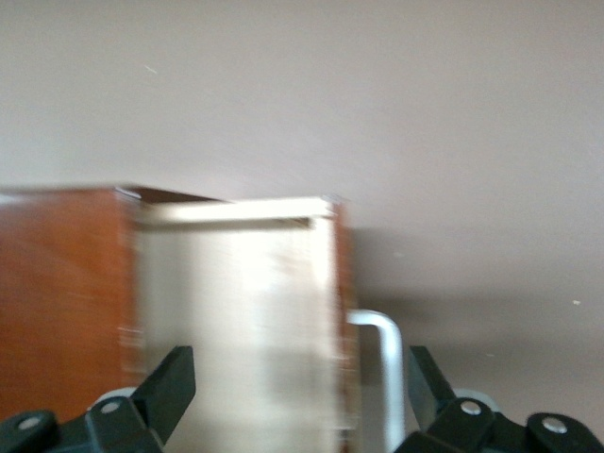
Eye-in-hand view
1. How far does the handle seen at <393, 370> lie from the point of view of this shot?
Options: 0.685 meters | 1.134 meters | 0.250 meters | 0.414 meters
0.250 meters
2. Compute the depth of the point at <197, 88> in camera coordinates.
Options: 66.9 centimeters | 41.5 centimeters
41.5 centimeters
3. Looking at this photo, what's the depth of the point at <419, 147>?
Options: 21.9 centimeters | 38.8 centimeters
38.8 centimeters
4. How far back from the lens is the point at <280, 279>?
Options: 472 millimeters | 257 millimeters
257 millimeters
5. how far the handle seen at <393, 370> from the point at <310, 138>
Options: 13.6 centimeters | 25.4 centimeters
25.4 centimeters
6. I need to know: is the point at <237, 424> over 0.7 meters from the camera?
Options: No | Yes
No
